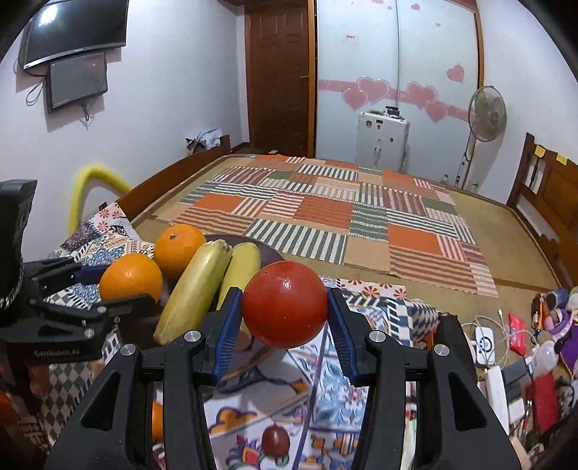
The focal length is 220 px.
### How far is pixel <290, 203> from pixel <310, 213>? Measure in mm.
99

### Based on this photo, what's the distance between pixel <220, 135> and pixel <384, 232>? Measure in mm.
1692

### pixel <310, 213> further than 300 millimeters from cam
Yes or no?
yes

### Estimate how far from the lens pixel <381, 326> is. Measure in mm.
196

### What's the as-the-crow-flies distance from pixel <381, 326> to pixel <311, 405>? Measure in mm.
104

